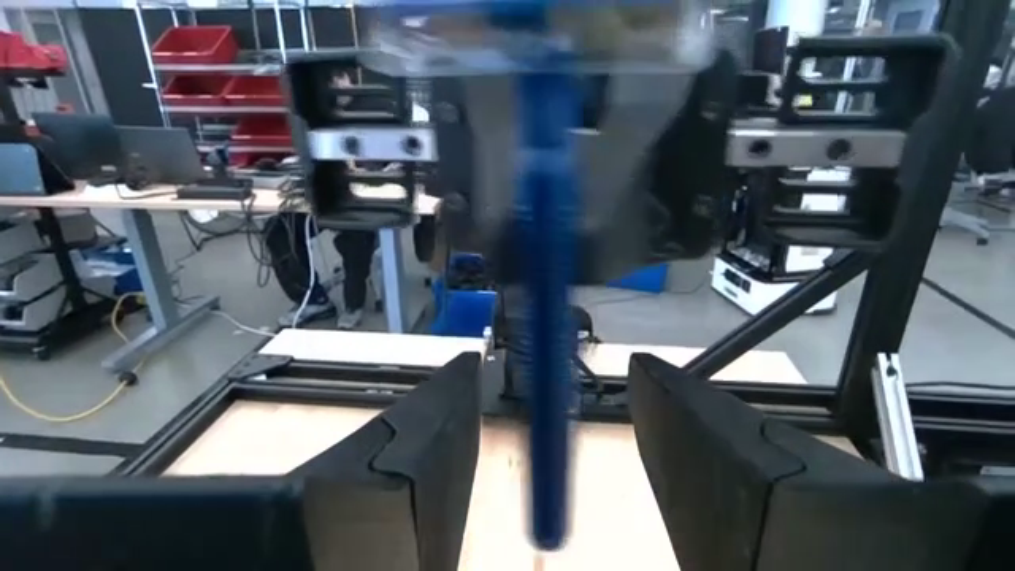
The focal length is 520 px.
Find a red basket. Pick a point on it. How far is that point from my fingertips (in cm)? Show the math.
Where the fingertips would meet: at (559, 380), depth ≈ 11.0 cm
Red basket: at (192, 45), depth ≈ 465.8 cm
Ahead = object depth − fingertip depth = 465.8 − 11.0 = 454.8 cm
Right of the fingertips ≈ -293.6 cm
Down from the fingertips ≈ -227.1 cm
Straight-line distance = √(ahead² + right² + down²) = √(454.8² + (-293.6)² + (-227.1)²) = 587.0 cm
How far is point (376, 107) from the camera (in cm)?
16.6
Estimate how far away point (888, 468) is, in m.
0.50
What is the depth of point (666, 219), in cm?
14.3
